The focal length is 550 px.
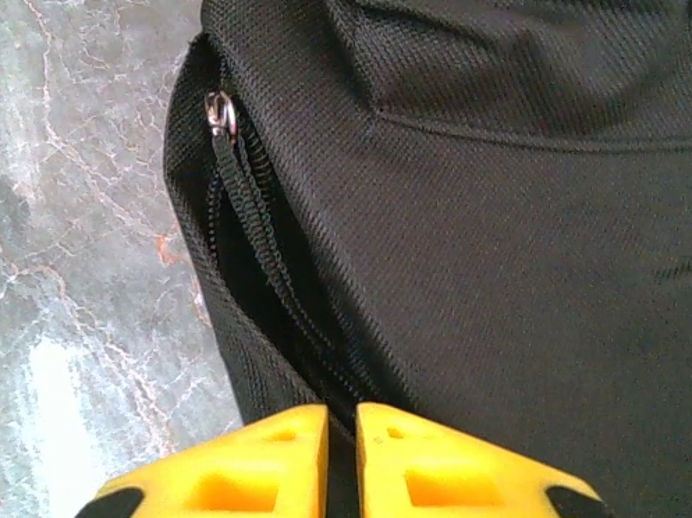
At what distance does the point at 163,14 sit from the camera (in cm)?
27.7

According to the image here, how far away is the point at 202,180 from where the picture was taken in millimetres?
118

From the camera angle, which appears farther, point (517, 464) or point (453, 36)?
point (453, 36)

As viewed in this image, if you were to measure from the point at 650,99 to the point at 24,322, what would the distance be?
24.0cm

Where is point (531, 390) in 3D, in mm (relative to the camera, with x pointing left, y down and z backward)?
(-44, 31, -131)

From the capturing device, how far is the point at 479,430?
4.81 inches

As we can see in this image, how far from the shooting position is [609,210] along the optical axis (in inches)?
5.86

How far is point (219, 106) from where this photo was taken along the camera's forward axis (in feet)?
0.36

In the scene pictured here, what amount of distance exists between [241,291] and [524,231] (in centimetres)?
7.3

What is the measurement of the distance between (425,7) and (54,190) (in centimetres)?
19.8

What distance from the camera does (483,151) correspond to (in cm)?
13.6

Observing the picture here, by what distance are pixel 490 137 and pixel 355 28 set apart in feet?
0.15

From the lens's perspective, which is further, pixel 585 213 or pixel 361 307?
pixel 585 213

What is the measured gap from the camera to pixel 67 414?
213 mm

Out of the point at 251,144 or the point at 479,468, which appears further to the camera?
the point at 251,144

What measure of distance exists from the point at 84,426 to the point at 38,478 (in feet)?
0.07

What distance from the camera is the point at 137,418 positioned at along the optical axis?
0.704 ft

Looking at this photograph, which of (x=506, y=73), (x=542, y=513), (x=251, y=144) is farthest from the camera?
(x=506, y=73)

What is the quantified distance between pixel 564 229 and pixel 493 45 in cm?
5.2

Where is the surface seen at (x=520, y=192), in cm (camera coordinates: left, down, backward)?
(-4.5, -1.7, -14.1)

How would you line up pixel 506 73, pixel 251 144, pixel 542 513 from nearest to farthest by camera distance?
pixel 542 513 → pixel 251 144 → pixel 506 73

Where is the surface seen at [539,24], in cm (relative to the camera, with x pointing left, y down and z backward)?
(-4.8, -5.8, -13.1)

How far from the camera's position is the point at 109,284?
0.756 feet
